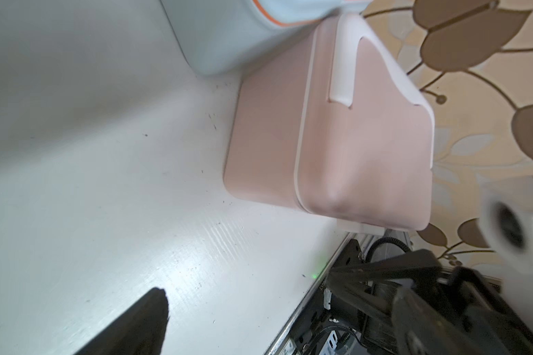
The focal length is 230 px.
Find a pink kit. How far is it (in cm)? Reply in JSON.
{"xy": [331, 146], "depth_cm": 16.2}
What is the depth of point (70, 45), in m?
0.181
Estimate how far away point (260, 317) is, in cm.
29.5
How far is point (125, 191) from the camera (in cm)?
20.3
